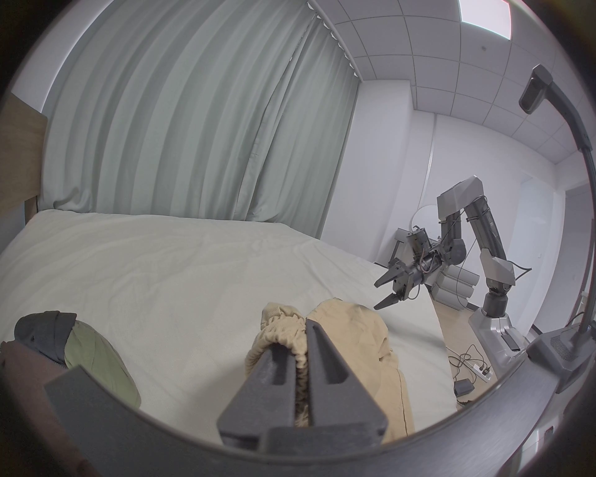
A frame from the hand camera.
Camera distance of the point at <353, 279>?
70.4 centimetres
Could you check which is nearer to the camera, the point at <333, 200> or the point at <292, 156>?
The point at <292, 156>
Distance of the point at <265, 240> from the lens?
94.1 centimetres
